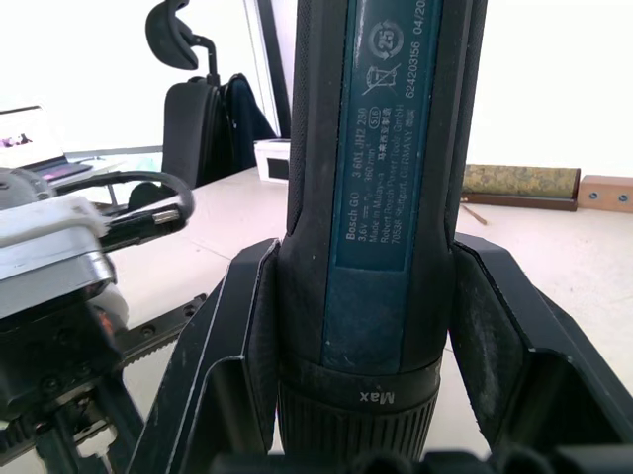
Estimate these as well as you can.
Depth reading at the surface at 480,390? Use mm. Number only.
69
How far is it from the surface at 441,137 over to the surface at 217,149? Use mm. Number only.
900
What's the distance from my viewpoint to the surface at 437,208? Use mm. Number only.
71
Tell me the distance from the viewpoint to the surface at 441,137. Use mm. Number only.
67
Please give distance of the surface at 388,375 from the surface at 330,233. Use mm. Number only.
30
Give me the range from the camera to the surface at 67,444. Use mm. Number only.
128
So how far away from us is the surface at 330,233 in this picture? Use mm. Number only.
71
